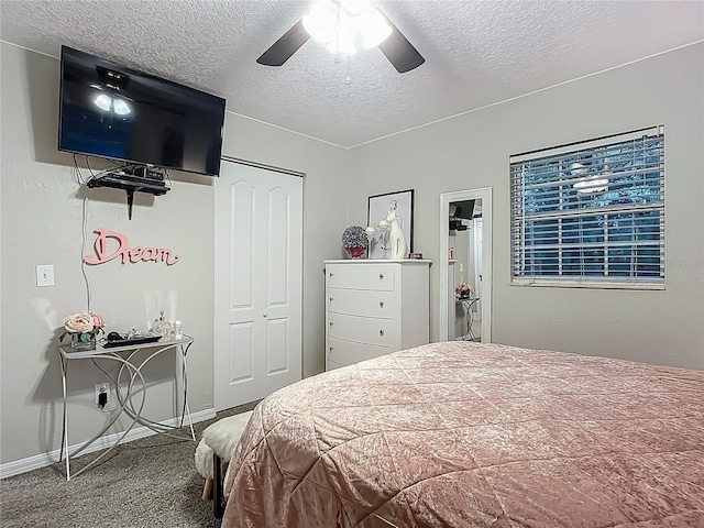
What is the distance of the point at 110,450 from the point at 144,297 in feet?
3.38

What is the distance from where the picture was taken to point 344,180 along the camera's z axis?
436cm

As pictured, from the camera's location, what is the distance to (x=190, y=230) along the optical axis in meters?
3.13

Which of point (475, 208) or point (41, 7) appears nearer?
point (41, 7)

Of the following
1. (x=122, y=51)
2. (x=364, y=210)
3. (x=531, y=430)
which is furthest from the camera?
(x=364, y=210)

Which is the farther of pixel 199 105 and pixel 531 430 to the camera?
pixel 199 105

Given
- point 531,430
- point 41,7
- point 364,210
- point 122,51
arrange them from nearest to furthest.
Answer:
1. point 531,430
2. point 41,7
3. point 122,51
4. point 364,210

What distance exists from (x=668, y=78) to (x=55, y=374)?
4237 millimetres

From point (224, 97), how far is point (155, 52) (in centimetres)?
67

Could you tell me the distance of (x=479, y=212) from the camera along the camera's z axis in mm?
3264

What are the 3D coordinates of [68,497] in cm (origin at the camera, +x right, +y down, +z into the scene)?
(-149, 123, 205)

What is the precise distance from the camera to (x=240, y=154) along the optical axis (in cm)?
345

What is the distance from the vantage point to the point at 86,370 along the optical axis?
260 cm

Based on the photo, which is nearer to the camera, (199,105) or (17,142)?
(17,142)

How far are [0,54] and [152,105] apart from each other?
82cm

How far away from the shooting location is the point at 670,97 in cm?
239

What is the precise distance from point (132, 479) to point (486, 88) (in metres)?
3.45

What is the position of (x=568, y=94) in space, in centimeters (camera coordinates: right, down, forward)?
(155, -122, 279)

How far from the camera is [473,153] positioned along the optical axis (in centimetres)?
331

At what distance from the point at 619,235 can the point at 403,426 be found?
227 centimetres

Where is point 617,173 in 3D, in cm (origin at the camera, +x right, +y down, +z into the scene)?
(178, -61, 261)

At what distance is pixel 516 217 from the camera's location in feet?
10.1

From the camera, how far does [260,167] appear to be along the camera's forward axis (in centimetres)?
366
